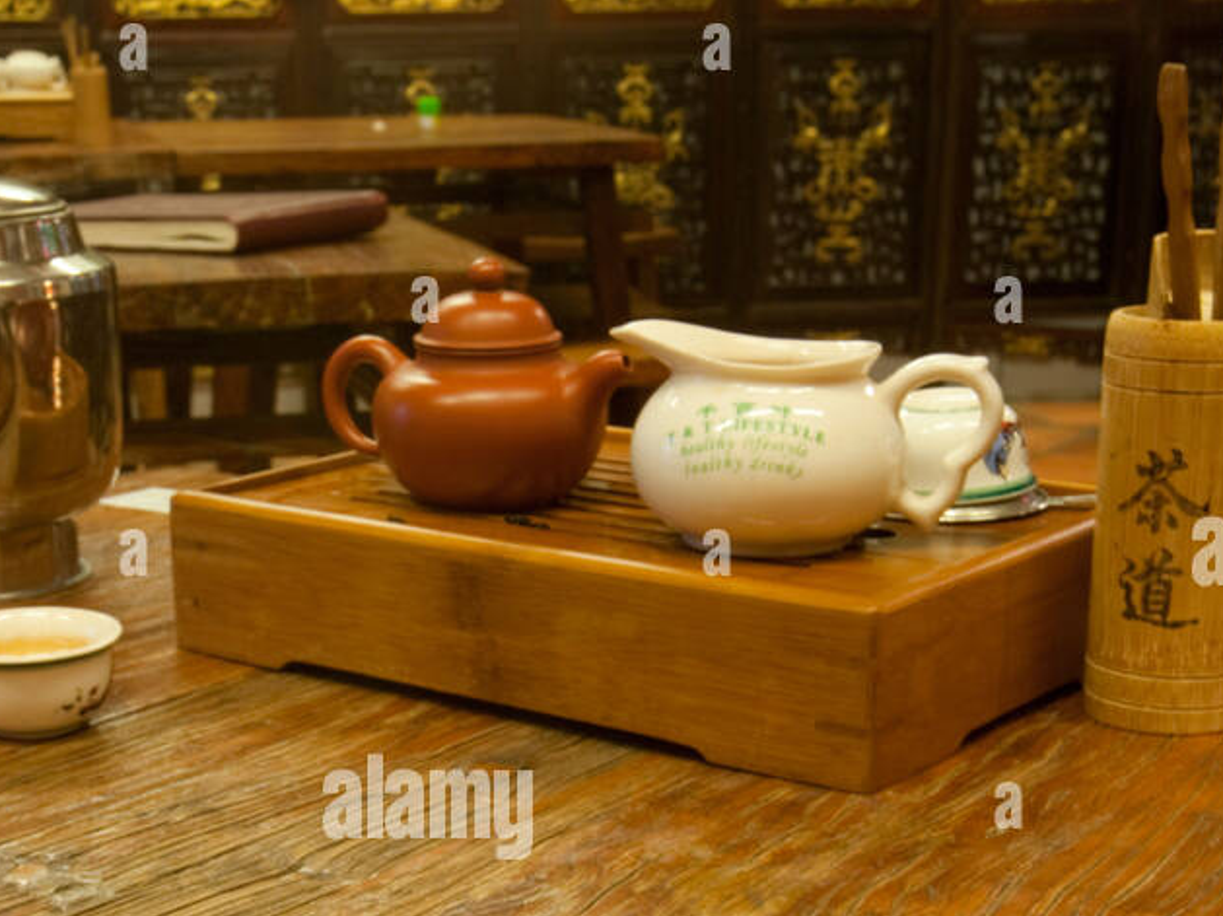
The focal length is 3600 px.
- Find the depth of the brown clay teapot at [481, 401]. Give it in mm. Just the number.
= 1332
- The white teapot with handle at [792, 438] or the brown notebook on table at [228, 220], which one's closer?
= white teapot with handle
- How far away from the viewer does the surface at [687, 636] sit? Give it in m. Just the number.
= 1.247
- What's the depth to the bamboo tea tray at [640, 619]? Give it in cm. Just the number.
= 125.8
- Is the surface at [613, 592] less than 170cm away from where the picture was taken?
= yes
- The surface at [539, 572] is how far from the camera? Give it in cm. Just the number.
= 128.2
